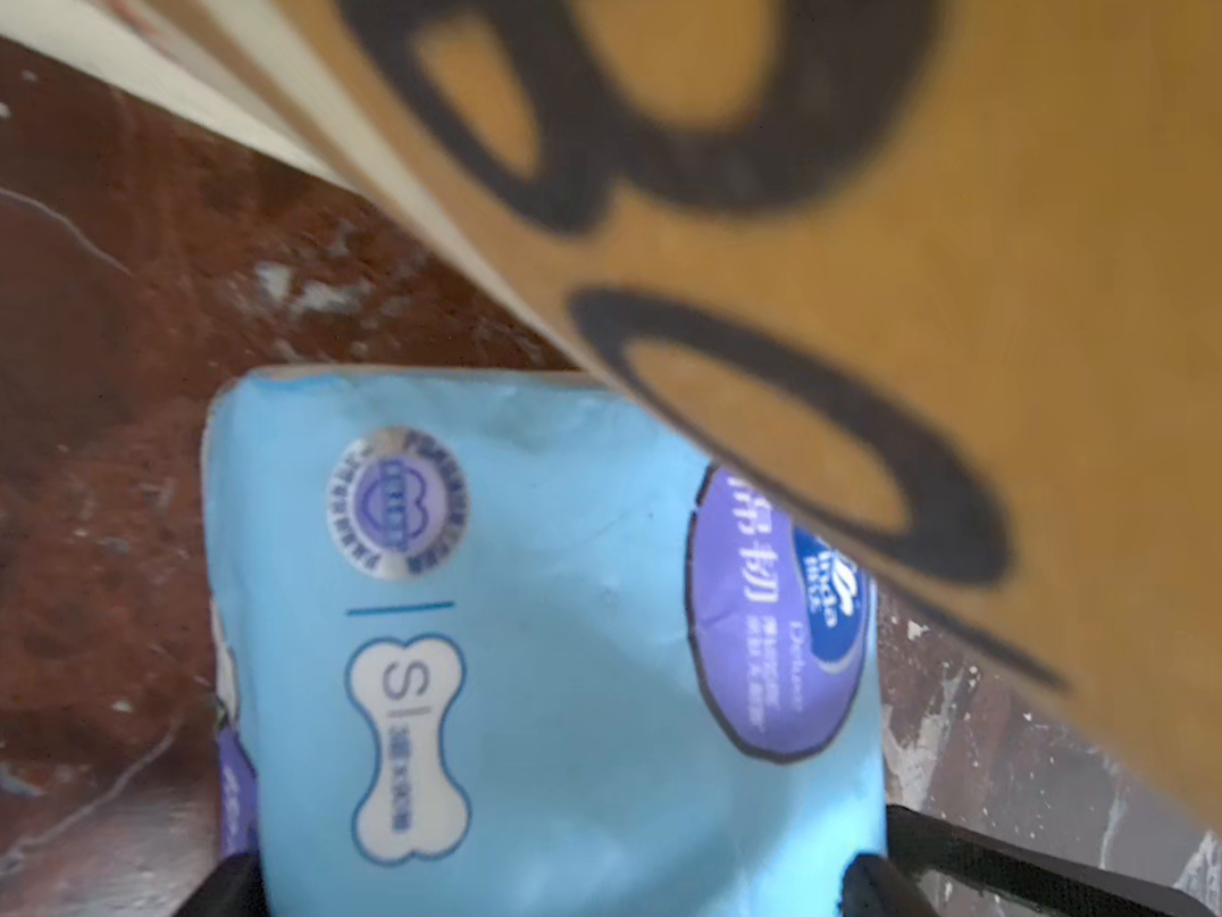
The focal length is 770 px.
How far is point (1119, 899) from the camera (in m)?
0.17
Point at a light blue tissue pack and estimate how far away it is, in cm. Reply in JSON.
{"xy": [542, 905], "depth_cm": 8.7}
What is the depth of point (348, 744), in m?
0.08
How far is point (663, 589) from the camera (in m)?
0.10
